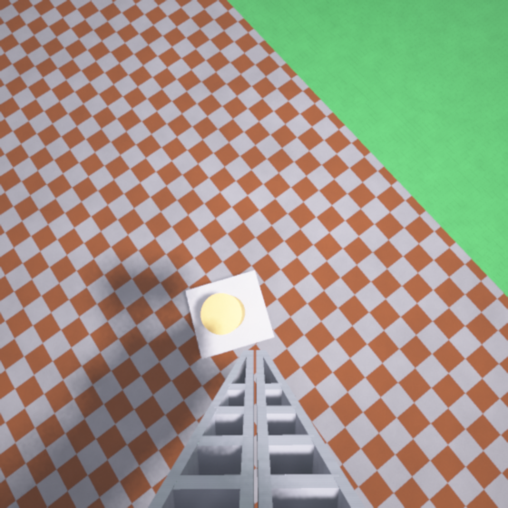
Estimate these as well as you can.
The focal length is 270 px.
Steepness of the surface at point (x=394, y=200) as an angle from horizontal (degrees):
0
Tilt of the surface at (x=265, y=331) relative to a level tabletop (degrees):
0
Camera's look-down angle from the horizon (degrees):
79
